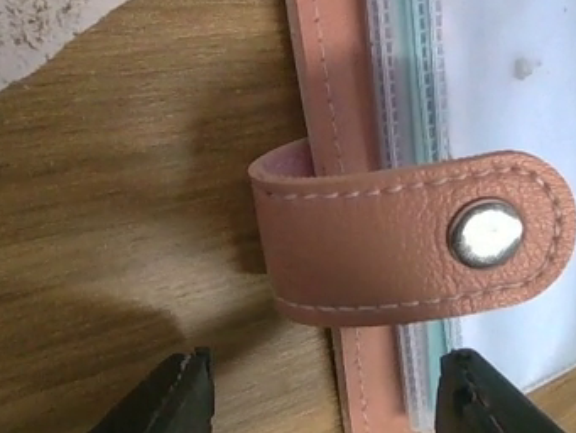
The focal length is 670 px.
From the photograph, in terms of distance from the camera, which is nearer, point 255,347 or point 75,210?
point 75,210

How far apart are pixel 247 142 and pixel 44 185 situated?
1.13 inches

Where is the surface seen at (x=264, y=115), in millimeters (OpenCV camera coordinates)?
(-3, -15, 98)

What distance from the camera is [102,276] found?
93 mm

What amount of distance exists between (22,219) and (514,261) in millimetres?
63

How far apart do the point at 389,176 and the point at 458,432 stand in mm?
34

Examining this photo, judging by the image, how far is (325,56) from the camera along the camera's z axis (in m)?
0.095

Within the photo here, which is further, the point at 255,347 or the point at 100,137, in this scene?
the point at 255,347

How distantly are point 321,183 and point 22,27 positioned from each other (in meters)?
0.041

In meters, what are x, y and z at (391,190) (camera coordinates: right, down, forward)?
(0.013, -0.003, 0.082)

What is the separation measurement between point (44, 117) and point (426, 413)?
0.080m

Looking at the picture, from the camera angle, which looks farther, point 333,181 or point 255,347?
point 255,347

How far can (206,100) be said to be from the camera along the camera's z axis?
3.66 inches

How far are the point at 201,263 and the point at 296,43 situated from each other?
1.38 inches

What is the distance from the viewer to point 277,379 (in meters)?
0.113

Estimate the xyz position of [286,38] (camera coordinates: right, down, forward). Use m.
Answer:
(0.000, -0.026, 0.097)

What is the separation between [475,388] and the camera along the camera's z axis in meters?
0.080

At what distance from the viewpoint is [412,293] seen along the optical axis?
0.086 meters

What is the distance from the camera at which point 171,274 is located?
0.320ft

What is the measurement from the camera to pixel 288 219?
0.085 meters

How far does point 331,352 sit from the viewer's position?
117 mm
